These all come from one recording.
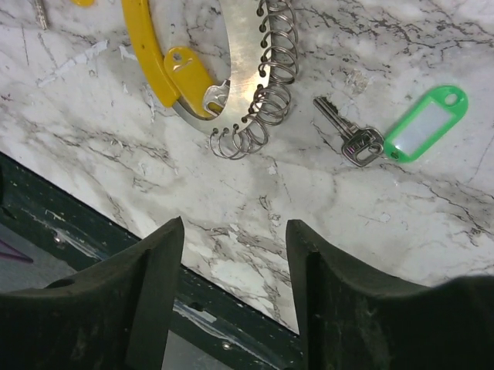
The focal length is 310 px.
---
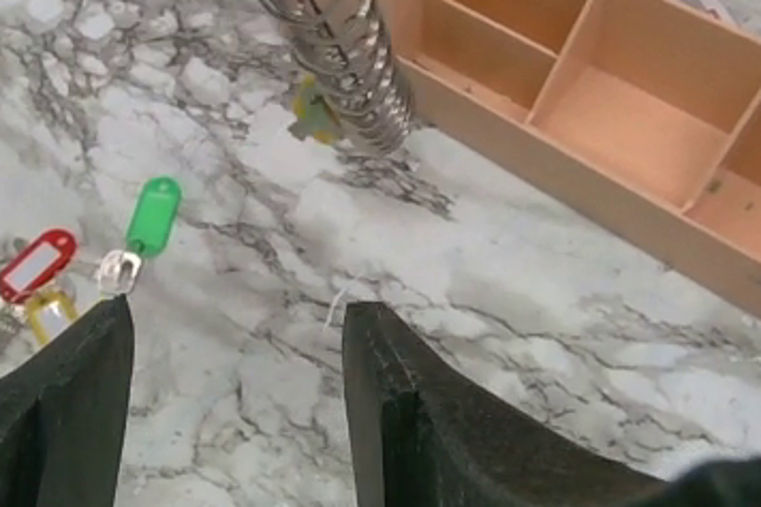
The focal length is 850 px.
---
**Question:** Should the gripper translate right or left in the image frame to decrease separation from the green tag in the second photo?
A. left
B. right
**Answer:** A

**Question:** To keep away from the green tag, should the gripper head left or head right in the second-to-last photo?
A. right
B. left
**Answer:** B

